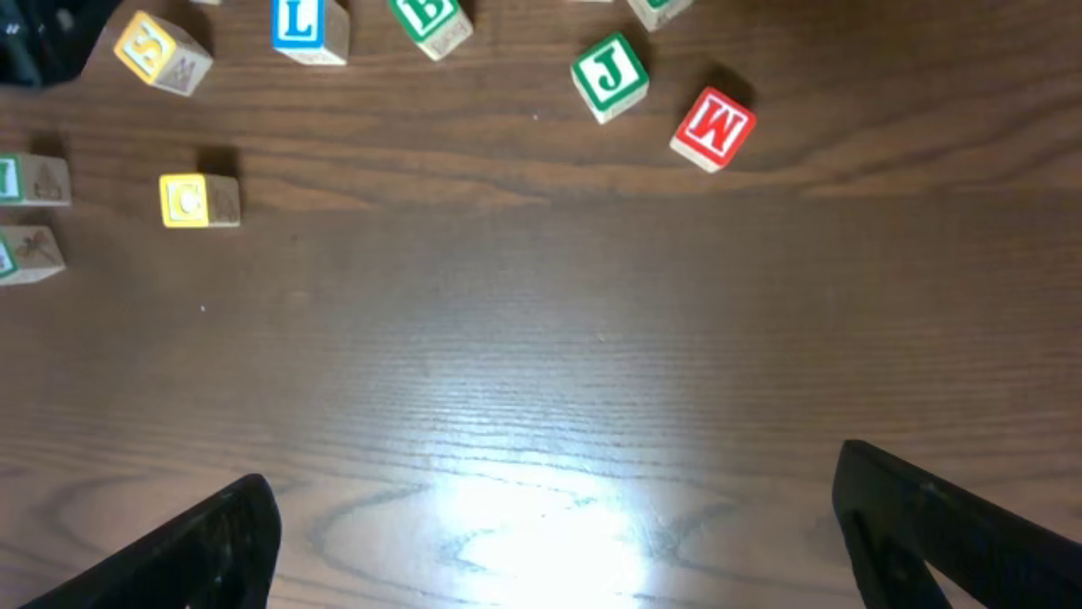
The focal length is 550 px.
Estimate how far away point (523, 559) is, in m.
0.35
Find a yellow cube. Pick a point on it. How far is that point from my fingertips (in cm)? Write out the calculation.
Where the fingertips would meet: pixel (534, 503), depth: about 9.5 cm
Yellow cube: pixel (200, 197), depth: about 31.7 cm
Ahead = object depth - fingertip depth = 31.7 - 9.5 = 22.2 cm
Right of the fingertips: about -19.5 cm
Down from the fingertips: about -9.5 cm
Straight-line distance = sqrt(ahead^2 + right^2 + down^2) = sqrt(22.2^2 + (-19.5)^2 + (-9.5)^2) = 31.0 cm
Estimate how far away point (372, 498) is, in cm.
36.1
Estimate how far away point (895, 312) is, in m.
0.30
